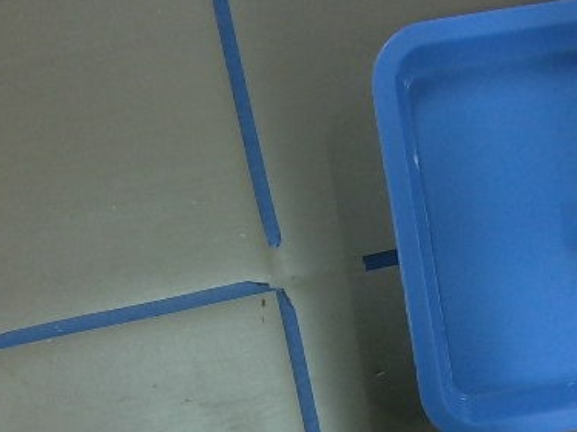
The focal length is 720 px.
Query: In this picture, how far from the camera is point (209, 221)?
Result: Looks like 18.9in.
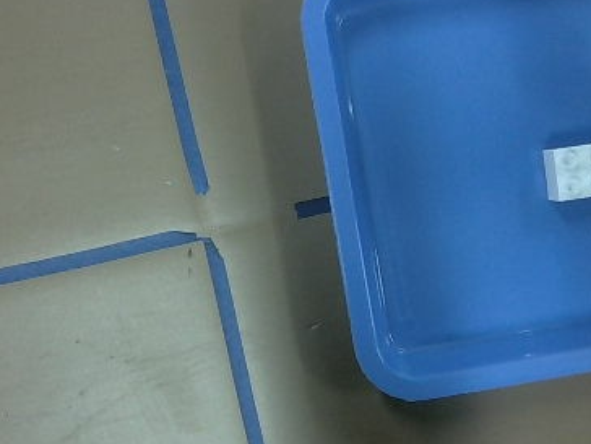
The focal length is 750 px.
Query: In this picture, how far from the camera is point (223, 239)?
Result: Looks like 18.8in.
